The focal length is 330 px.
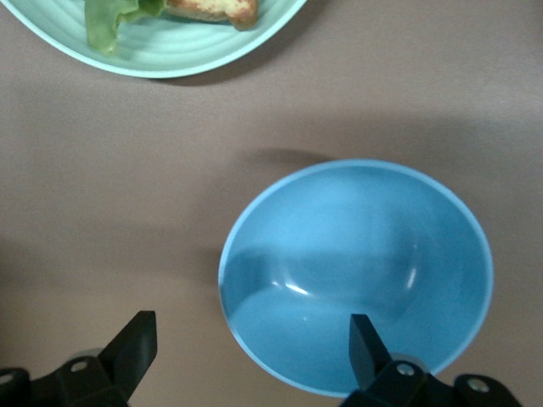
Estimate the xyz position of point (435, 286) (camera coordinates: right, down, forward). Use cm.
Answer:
(9.4, 4.6, 18.9)

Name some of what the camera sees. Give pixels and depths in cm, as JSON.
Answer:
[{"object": "blue bowl", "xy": [356, 271], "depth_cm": 21.5}]

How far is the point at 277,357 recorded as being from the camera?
0.189 meters

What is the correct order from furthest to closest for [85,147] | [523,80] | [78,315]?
1. [78,315]
2. [85,147]
3. [523,80]

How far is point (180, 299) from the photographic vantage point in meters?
0.240

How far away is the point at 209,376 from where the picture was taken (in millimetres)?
259

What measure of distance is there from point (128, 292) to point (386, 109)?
0.216 m

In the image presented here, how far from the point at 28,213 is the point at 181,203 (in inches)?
4.40

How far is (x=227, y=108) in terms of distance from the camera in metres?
0.196

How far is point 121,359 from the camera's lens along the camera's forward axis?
0.388 feet

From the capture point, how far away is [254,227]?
18.8 cm

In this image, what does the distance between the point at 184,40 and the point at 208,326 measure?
19.2cm

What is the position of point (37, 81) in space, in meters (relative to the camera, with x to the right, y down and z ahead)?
(-0.146, -0.077, 0.201)

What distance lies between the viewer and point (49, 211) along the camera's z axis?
0.227 meters

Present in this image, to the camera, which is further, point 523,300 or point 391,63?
point 523,300

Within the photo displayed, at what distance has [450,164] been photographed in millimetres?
196

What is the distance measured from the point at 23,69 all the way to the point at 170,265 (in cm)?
15.3

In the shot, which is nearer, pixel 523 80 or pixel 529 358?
pixel 523 80
